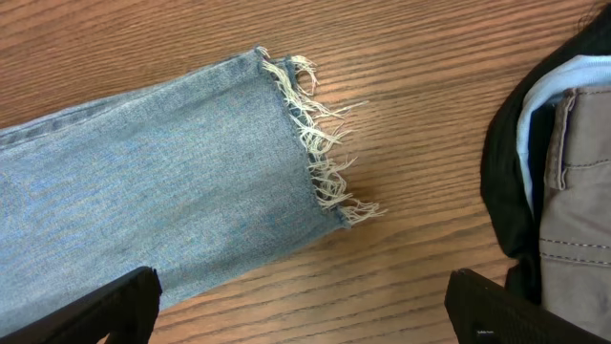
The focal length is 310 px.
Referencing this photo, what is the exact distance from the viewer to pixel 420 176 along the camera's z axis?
0.196m

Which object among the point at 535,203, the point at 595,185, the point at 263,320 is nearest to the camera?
the point at 595,185

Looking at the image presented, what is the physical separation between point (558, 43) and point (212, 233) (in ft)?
0.813

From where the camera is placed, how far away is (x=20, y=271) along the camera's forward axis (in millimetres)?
225

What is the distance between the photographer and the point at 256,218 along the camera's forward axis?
0.206m

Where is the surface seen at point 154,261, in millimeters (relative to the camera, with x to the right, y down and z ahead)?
(-103, 63, 215)

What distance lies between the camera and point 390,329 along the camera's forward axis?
7.87 inches

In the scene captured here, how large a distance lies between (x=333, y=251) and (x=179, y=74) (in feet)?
0.521

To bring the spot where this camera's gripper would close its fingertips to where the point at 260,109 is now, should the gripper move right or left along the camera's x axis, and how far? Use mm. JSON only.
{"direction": "left", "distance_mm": 28}

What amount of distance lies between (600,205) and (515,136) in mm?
52

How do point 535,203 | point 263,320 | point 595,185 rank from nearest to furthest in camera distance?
point 595,185 < point 535,203 < point 263,320

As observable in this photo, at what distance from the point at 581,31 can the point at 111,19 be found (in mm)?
301

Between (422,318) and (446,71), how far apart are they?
0.517 ft

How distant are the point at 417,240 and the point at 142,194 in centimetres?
18.8

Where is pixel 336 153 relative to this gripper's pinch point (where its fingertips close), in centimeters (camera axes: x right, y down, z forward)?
(2.2, -4.6, 10.6)

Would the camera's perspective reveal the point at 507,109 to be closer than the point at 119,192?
Yes

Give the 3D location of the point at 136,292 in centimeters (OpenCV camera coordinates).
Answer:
(-4.5, 3.3, 8.2)

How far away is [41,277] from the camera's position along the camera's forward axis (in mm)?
223

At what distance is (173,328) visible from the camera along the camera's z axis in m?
0.215

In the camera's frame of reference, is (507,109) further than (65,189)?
No

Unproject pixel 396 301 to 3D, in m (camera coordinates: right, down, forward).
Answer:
(0.061, 0.084, 0.199)

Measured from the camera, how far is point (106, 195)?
21.8cm

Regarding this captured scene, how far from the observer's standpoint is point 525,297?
185mm

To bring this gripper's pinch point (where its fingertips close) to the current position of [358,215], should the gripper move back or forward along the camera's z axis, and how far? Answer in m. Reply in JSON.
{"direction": "forward", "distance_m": 0.105}

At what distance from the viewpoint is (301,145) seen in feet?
0.660

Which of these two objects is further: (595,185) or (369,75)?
(369,75)

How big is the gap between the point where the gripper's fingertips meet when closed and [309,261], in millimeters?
112
